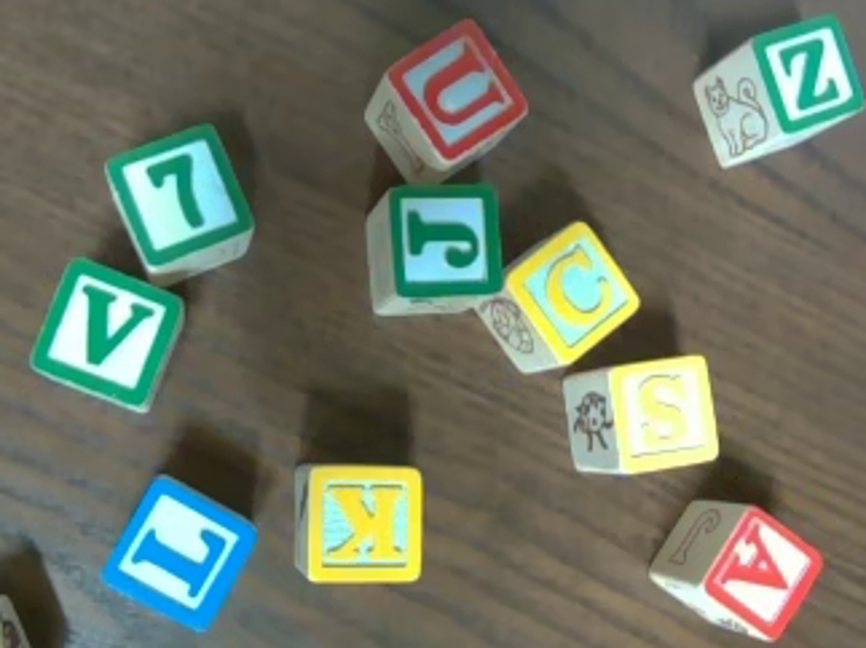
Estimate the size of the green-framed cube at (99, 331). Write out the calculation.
Physical size: about 3.1 cm
Edge pixels: (48, 311), (168, 359)
Size in the image = sqrt((168 - 48)^2 + (359 - 311)^2) = 129 px
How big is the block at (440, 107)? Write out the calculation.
Physical size: about 3.9 cm
Edge pixels: (382, 146), (502, 66)
Size in the image = sqrt((502 - 382)^2 + (146 - 66)^2) = 144 px
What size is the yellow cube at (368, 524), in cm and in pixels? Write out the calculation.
Physical size: about 3.2 cm
Edge pixels: (298, 524), (422, 524)
Size in the image = 422 - 298 = 124 px
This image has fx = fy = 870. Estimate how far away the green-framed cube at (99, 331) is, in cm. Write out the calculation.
Distance from the camera = focal length * physical size / size in the image = 870 * 3.1 / 129 = 20.9 cm
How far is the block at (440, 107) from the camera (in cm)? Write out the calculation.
Distance from the camera = focal length * physical size / size in the image = 870 * 3.9 / 144 = 23.6 cm
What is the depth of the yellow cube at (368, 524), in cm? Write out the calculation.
Distance from the camera = focal length * physical size / size in the image = 870 * 3.2 / 124 = 22.5 cm
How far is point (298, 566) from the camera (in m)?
0.24
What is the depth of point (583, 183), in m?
0.27
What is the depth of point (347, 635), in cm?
25.7
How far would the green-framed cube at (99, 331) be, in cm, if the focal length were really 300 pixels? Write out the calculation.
Distance from the camera = focal length * physical size / size in the image = 300 * 3.1 / 129 = 7.2 cm
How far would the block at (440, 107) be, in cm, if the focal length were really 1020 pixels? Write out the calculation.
Distance from the camera = focal length * physical size / size in the image = 1020 * 3.9 / 144 = 27.6 cm
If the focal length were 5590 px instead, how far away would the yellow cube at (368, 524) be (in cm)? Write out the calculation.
Distance from the camera = focal length * physical size / size in the image = 5590 * 3.2 / 124 = 144.3 cm
